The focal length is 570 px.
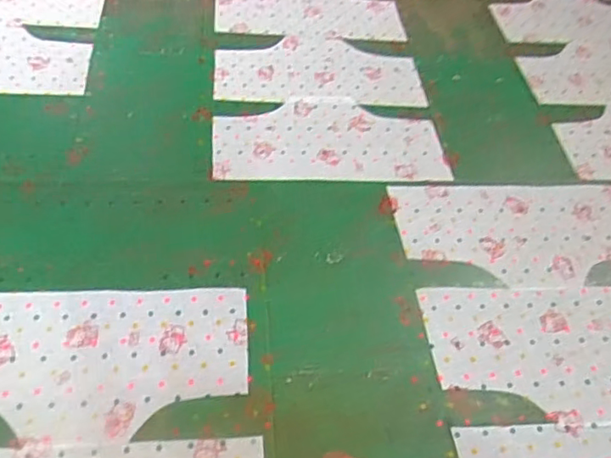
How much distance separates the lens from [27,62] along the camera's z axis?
2.804 ft

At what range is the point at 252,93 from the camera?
87.0cm

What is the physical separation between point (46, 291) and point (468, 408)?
466mm

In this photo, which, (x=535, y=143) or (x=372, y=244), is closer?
(x=372, y=244)

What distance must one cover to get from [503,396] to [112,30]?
79.7 centimetres

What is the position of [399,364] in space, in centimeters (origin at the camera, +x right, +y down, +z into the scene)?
(10.1, 14.6, 62.0)

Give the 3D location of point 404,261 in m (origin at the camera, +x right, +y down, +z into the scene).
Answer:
(0.120, 0.040, 0.700)

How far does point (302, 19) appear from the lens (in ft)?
3.342

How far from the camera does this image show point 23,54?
2.839 ft

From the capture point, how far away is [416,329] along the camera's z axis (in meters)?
0.649

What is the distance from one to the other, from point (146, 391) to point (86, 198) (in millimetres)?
273

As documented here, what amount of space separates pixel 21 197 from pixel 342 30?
607mm

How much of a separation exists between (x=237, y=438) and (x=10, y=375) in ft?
0.764

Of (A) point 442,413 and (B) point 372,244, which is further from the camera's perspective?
(B) point 372,244

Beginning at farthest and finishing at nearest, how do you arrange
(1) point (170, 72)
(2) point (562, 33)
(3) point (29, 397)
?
(2) point (562, 33), (1) point (170, 72), (3) point (29, 397)

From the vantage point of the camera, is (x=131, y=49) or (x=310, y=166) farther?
(x=131, y=49)

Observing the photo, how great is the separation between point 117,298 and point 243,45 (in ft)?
1.689

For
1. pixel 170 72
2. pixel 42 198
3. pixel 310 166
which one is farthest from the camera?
pixel 170 72

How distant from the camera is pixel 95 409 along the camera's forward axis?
54.3cm

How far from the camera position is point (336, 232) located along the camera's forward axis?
2.358 ft

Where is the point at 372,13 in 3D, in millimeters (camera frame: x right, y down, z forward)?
(123, -393, 1052)

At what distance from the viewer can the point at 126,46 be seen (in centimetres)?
91.2

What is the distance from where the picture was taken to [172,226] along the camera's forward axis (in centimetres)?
68.9
